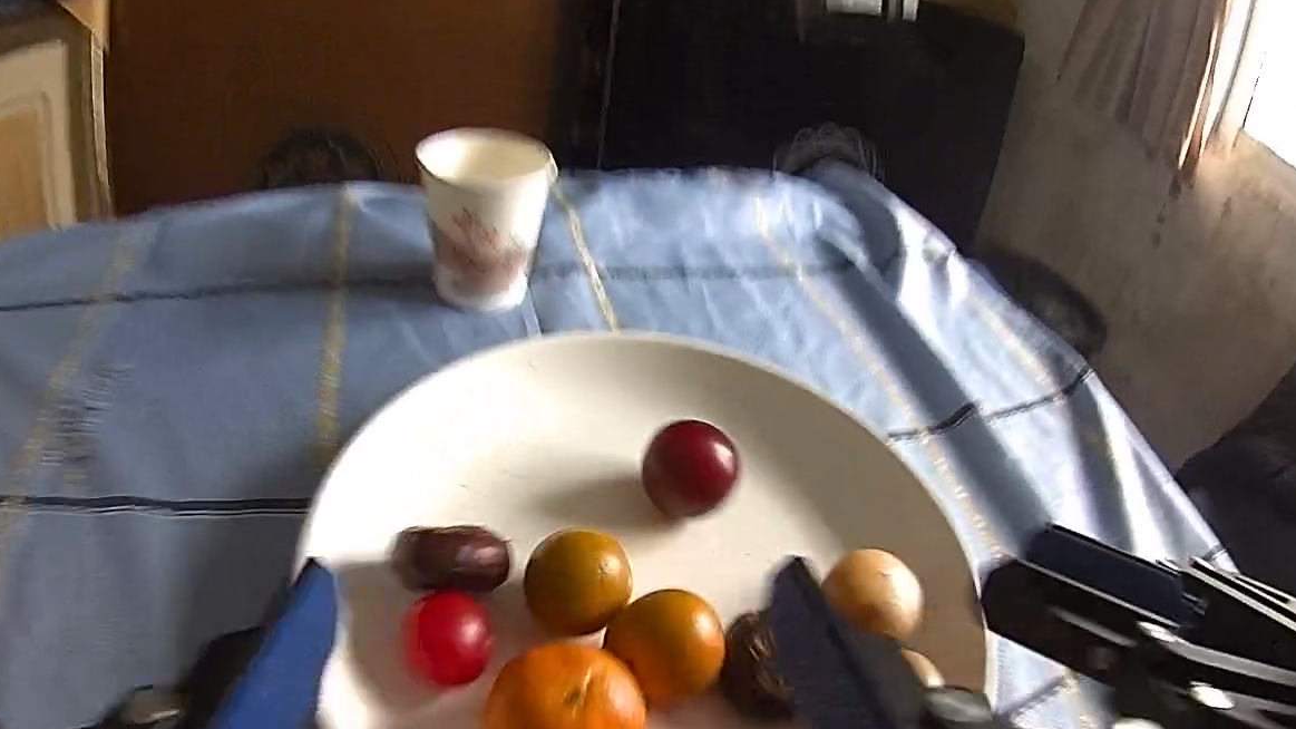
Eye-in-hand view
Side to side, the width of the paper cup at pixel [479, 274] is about 6 centimeters.
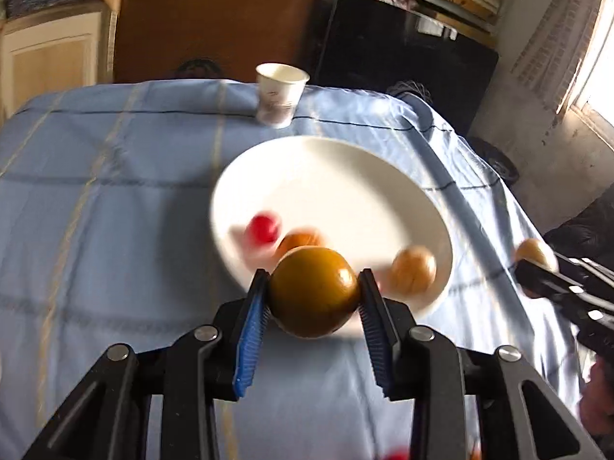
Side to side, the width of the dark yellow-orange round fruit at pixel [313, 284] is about 4 centimeters.
